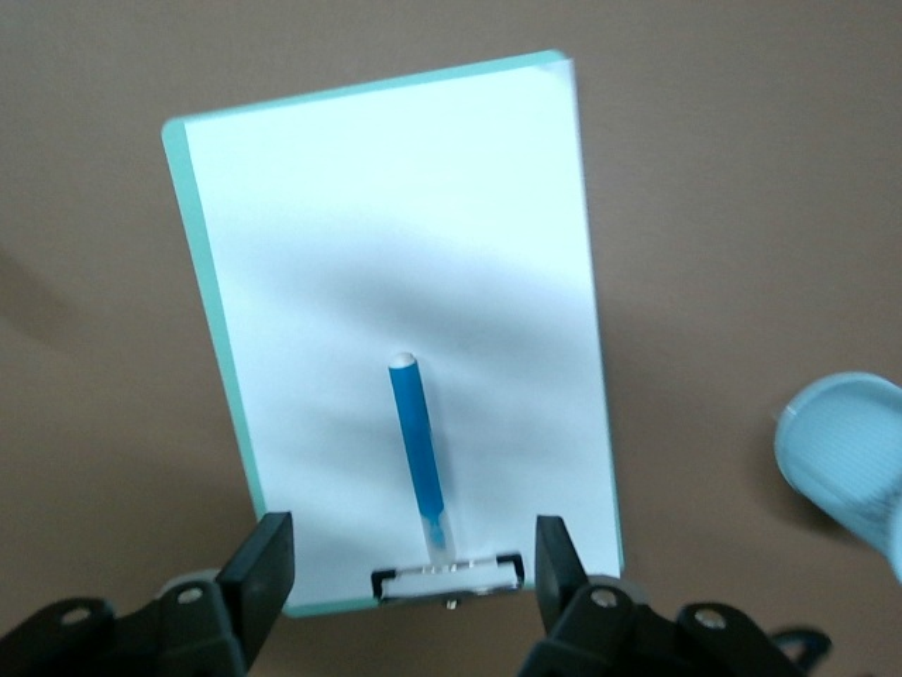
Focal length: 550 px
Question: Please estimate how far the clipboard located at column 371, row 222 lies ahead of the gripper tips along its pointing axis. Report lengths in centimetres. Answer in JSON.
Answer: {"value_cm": 15.4}

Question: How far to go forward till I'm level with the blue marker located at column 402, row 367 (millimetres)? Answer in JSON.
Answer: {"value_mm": 149}

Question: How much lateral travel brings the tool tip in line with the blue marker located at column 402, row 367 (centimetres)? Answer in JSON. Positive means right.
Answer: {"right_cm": -1.7}

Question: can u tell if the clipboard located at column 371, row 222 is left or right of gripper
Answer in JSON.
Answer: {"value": "left"}

